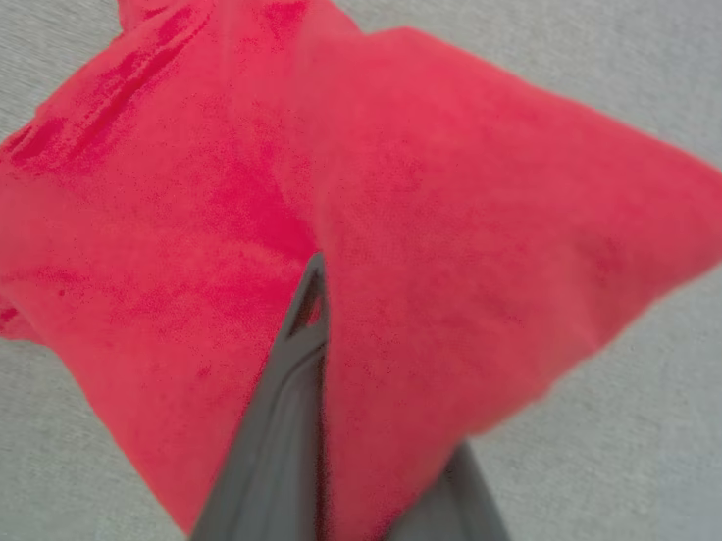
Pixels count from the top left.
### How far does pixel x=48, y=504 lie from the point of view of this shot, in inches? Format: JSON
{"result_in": 8.7}

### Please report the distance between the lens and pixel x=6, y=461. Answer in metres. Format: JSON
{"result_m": 0.216}

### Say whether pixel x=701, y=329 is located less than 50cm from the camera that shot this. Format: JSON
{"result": true}

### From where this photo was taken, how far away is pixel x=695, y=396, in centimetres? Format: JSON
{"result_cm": 26.6}

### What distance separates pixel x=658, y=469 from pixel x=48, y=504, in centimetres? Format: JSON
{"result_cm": 30.5}

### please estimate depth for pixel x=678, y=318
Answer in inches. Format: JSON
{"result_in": 10.4}

